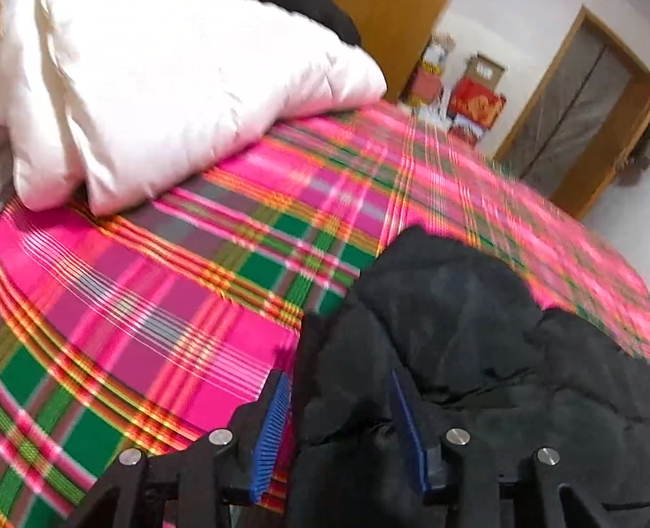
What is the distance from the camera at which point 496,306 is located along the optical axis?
16.9 centimetres

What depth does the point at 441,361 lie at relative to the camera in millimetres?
142

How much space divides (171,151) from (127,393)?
213 millimetres

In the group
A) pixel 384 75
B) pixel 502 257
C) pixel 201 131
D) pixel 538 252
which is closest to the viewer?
pixel 201 131

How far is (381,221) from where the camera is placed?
1.268 feet

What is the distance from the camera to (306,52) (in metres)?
0.412

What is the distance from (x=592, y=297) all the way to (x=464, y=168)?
0.464m

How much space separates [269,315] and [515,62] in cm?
274.3

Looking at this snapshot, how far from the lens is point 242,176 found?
35.7 cm

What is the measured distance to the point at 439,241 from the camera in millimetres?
210

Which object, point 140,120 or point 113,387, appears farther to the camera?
point 140,120

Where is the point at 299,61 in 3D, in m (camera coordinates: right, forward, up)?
(-0.040, 0.400, 0.308)

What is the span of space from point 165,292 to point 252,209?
0.449 ft

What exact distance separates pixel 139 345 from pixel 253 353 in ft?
0.268

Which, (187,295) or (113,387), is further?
(187,295)

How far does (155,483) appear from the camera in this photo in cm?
5.7

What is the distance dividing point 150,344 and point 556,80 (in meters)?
3.175

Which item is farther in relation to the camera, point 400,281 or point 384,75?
point 384,75

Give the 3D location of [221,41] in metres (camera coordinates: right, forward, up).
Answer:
(-0.122, 0.282, 0.264)

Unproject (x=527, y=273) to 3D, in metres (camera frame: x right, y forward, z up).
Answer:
(0.342, 0.448, -0.009)

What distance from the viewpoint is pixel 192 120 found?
265 millimetres

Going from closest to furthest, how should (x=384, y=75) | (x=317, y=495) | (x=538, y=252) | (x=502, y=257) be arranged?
(x=317, y=495)
(x=502, y=257)
(x=538, y=252)
(x=384, y=75)

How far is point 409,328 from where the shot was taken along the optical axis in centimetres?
15.5
